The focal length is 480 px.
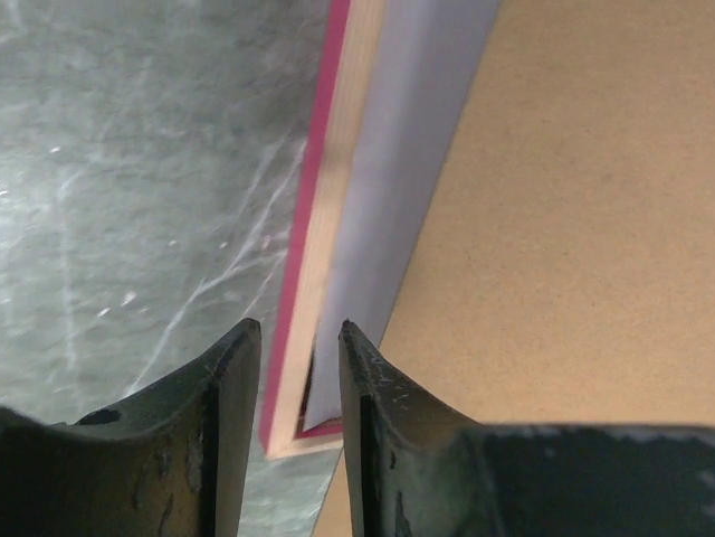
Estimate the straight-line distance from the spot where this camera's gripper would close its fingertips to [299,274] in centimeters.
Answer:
7.8

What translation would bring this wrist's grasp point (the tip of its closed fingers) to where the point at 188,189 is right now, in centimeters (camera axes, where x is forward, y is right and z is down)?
(5.3, -5.4, -5.2)

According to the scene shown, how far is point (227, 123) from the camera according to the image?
0.20 metres

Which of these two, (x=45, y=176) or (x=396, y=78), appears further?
(x=396, y=78)

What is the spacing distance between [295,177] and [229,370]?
0.454ft

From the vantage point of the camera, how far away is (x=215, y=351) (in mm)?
110

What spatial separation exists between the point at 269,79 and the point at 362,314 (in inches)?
5.29

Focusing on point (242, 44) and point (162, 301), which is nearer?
point (242, 44)

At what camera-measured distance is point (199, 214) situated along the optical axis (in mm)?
209

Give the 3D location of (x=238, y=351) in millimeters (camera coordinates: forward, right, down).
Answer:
(109, -27, 19)

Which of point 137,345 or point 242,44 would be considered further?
point 137,345

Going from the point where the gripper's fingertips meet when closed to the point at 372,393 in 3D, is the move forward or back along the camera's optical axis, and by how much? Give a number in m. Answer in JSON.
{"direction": "back", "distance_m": 0.060}

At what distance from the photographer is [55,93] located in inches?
6.45

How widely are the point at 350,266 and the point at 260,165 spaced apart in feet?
0.24

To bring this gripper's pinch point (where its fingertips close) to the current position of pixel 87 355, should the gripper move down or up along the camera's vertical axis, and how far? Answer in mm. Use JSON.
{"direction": "down", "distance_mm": 23}

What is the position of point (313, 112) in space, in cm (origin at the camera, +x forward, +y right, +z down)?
(20.6, -1.9, -6.7)

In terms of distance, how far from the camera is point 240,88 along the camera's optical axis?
0.19m

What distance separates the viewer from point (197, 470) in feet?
0.24

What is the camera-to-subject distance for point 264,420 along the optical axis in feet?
0.90

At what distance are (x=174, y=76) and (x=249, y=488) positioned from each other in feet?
0.85

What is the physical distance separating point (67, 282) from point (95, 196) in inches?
1.65

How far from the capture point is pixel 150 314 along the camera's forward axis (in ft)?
0.73

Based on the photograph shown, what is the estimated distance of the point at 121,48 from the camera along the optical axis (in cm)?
16.6

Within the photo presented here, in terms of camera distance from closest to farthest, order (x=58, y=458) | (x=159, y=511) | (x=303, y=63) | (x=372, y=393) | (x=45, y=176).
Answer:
1. (x=58, y=458)
2. (x=159, y=511)
3. (x=372, y=393)
4. (x=45, y=176)
5. (x=303, y=63)

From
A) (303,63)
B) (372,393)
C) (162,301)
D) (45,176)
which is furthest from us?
(162,301)

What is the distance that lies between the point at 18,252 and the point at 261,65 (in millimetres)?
124

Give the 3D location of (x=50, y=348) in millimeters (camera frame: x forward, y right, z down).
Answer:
(209, -141, 37)
